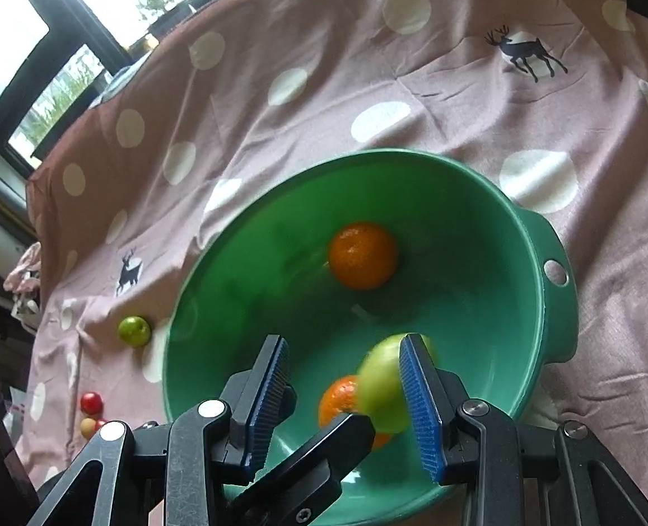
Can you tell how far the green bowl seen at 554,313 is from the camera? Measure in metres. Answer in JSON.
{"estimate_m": 0.104}

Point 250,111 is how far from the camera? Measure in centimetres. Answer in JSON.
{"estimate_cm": 45.5}

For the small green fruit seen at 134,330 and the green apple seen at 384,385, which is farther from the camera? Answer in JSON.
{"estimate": "small green fruit"}

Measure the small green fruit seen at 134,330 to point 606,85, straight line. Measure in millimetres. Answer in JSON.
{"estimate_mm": 568}

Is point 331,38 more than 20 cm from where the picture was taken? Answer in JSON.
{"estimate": true}

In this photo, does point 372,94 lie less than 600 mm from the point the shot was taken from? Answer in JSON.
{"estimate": true}

